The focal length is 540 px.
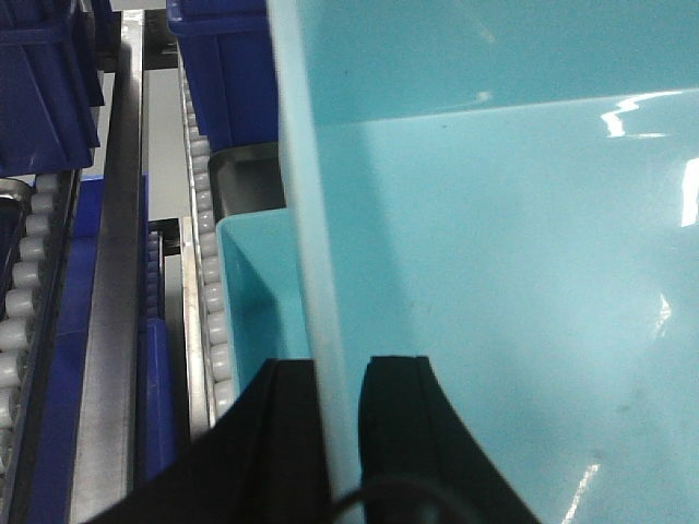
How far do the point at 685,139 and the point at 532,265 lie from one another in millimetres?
86

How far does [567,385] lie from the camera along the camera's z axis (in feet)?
0.654

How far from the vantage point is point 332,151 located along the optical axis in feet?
0.764

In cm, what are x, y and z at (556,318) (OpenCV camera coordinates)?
(8.3, 3.0, 20.5)

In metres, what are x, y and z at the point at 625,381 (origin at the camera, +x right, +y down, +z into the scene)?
(0.106, 0.053, 0.200)

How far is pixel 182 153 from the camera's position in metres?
0.716

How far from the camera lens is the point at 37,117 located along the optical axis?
56.7cm

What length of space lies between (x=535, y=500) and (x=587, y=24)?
18.1cm

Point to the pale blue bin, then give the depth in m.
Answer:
[492,274], 0.210 m

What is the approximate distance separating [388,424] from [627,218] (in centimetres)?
16.8

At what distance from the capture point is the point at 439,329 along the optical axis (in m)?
0.206

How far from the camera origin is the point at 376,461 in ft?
0.256

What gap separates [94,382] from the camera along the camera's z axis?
1.371ft

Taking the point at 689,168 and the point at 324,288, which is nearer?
the point at 324,288

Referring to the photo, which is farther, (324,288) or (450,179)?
(450,179)

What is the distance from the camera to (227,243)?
1.304 feet

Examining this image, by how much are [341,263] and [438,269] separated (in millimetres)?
38

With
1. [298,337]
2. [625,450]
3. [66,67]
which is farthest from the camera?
[66,67]
